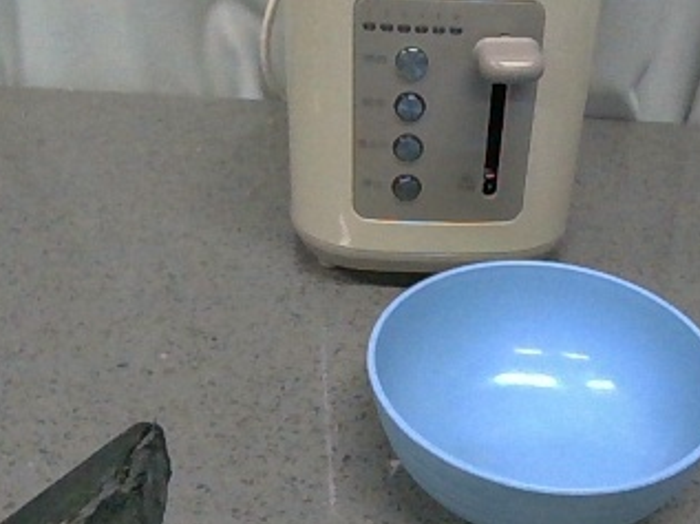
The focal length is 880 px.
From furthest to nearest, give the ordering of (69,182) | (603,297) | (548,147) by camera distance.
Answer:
(69,182) > (548,147) > (603,297)

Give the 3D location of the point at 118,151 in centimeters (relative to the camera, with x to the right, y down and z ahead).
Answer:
(-15.8, -7.6, 63.2)

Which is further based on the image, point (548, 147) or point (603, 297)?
point (548, 147)

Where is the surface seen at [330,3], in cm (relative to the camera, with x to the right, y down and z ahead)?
(-0.8, -11.5, 40.1)

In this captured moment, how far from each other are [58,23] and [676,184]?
475 mm

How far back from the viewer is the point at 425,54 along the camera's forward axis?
0.41m

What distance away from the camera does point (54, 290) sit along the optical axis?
482mm

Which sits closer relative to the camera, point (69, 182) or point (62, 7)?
point (69, 182)

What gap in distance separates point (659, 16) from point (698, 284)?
0.25 m

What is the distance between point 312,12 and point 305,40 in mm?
14

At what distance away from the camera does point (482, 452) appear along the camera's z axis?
0.36 meters

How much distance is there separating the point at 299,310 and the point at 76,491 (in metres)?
0.38

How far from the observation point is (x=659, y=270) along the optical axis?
504mm

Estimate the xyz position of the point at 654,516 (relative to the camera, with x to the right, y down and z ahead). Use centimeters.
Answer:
(12.3, 10.2, 34.0)

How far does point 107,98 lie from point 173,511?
450 millimetres

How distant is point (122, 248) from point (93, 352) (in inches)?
3.90

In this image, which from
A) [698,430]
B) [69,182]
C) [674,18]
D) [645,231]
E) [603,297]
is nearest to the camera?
[698,430]

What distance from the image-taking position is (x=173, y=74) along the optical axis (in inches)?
28.31

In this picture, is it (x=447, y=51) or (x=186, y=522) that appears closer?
(x=186, y=522)

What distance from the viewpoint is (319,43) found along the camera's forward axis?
16.22 inches

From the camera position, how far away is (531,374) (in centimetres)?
39.5

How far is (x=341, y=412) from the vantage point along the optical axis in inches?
15.60

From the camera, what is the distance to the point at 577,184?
1.961 ft
